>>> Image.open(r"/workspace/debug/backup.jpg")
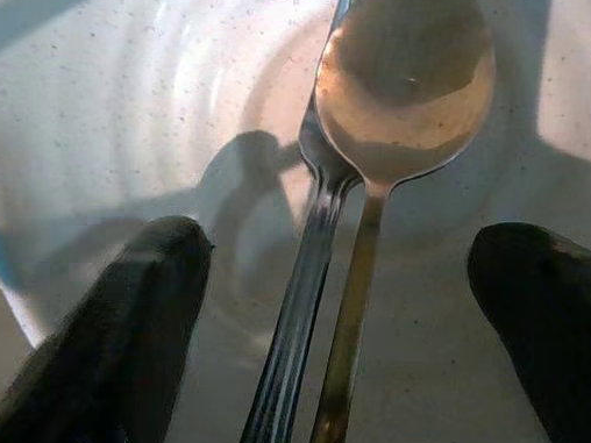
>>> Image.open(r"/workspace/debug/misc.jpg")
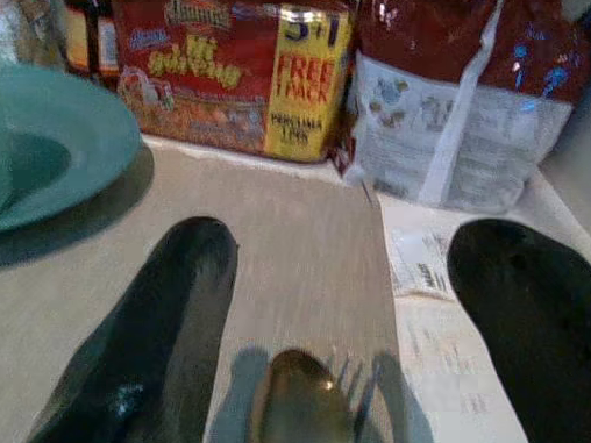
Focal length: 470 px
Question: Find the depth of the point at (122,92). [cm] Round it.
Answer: around 36 centimeters

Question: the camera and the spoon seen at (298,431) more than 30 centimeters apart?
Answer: no

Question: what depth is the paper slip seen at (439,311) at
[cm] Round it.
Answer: around 25 centimeters

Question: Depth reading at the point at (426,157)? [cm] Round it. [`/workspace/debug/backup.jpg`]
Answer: around 11 centimeters

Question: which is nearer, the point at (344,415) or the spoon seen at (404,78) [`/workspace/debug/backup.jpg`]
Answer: the point at (344,415)

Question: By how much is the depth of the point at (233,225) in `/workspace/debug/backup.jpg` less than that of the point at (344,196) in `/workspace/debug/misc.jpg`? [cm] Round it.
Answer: 20 centimeters

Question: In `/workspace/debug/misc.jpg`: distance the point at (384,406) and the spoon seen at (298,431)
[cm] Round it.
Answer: around 5 centimeters

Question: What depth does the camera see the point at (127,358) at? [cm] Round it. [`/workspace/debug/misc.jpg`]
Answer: around 6 centimeters

